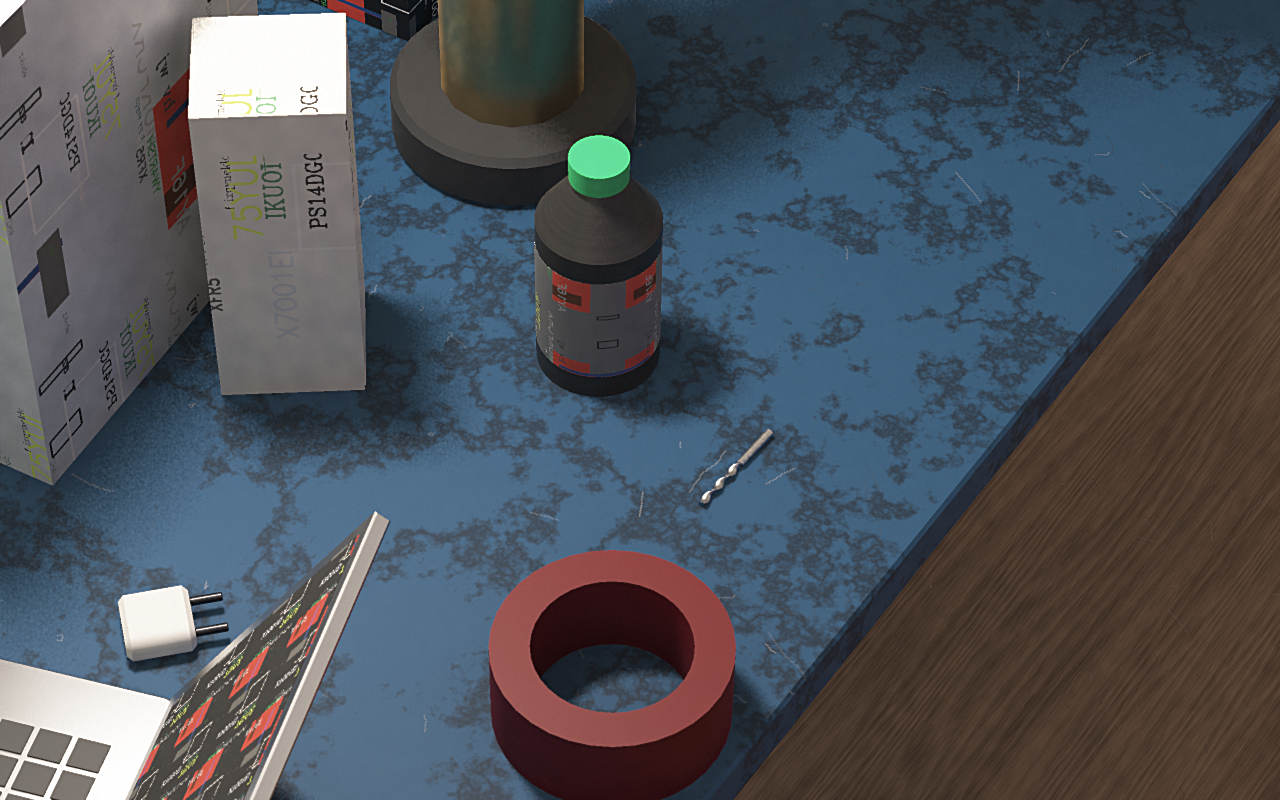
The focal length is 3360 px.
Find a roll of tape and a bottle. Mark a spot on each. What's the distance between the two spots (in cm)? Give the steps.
Roll of tape: at (616, 615), depth: about 158.7 cm
Bottle: at (598, 274), depth: about 164.2 cm
Gap across the image: about 16.4 cm
Depth gap = 164.2 - 158.7 = 5.5 cm
Straight-line distance = sqrt(gap across the image^2 + depth gap^2) = sqrt(16.4^2 + 5.5^2) = 17.3 cm
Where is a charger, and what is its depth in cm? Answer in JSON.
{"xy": [163, 622], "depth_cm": 158.9}
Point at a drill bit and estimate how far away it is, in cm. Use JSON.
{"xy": [738, 464], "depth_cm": 167.5}
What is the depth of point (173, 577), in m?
1.627
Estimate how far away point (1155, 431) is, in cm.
257.9
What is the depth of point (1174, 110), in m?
1.856
